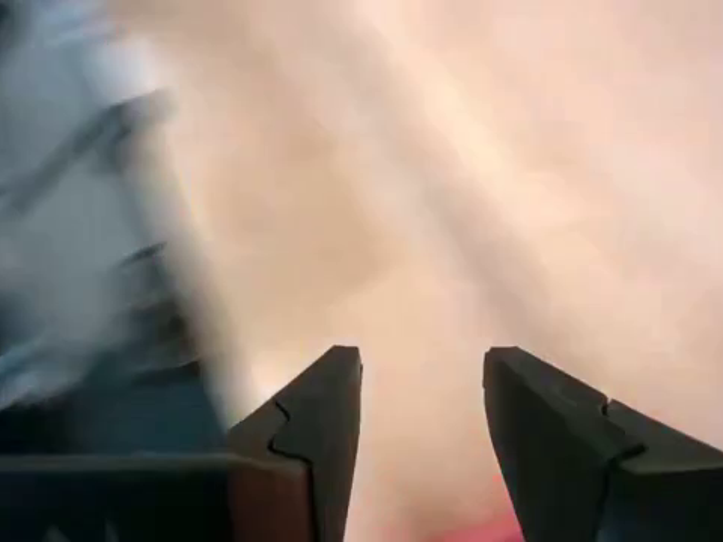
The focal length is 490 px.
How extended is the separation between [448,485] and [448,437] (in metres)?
0.02

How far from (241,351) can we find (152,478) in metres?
0.29

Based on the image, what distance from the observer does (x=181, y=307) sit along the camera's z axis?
0.35 m

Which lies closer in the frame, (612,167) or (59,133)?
(612,167)

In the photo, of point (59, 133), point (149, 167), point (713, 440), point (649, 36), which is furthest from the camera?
point (59, 133)

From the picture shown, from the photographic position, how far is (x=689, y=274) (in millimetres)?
195

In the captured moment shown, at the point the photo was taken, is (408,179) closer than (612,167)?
No

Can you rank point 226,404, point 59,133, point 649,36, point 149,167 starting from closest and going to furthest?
point 649,36 < point 226,404 < point 149,167 < point 59,133

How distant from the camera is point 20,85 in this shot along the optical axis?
0.51 m

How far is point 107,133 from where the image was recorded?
41.4cm

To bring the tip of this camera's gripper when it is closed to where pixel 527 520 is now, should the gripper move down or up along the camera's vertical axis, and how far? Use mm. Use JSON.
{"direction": "down", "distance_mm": 23}

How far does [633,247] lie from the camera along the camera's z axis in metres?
0.21

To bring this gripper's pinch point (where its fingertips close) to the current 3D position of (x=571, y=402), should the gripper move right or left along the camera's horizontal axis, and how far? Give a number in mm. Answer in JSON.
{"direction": "right", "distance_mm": 18}

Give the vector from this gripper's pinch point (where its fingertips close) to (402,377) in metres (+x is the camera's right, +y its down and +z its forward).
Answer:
(0.008, 0.036, 0.146)

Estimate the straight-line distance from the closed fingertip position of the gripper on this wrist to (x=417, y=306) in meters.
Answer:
0.15

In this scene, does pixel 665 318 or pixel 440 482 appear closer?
pixel 665 318

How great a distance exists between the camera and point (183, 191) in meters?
0.36

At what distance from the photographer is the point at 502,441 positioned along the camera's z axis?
92mm

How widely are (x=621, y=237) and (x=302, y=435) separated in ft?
0.63

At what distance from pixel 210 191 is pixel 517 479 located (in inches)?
11.97

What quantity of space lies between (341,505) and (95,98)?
45.7 centimetres

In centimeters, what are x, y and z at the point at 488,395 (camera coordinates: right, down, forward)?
(2.6, 2.6, 10.0)

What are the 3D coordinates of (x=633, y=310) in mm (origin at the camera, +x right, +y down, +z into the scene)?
(116, 17, 204)

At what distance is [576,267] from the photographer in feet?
0.71

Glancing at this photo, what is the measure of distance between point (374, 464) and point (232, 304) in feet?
0.45

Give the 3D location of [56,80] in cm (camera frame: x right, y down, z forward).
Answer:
(-28.9, -18.1, 47.2)

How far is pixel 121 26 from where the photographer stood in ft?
1.39
